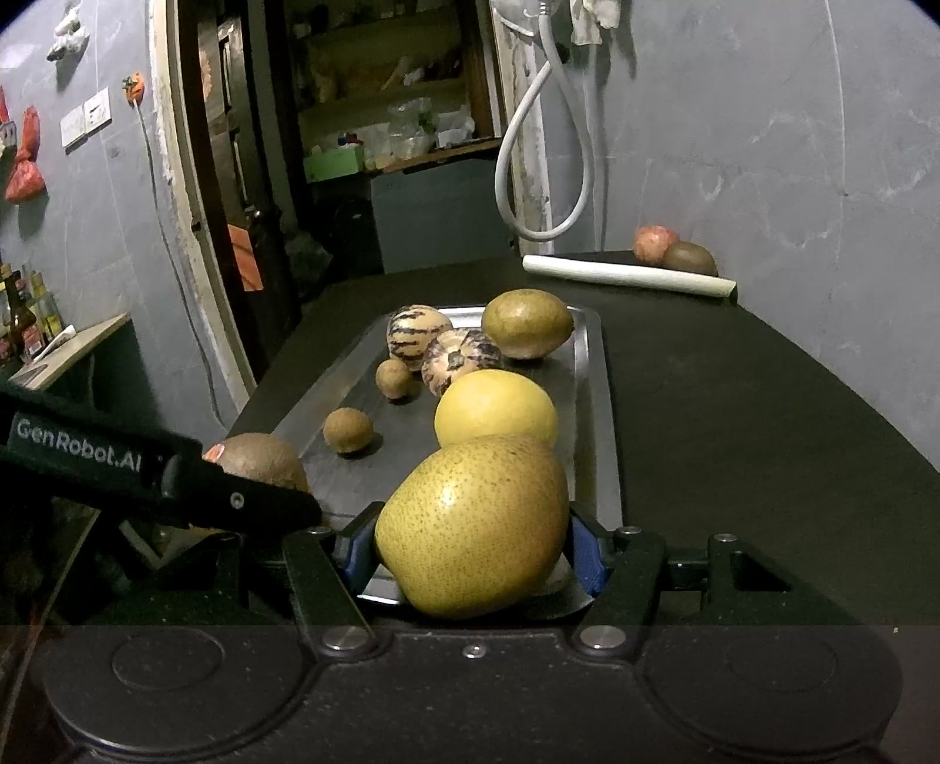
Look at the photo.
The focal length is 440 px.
For the brown-speckled pear at (x=471, y=532), is its width over 40 mm? Answer: Yes.
How far from the camera would you say the brown-speckled pear at (x=471, y=532) is? Answer: 104 mm.
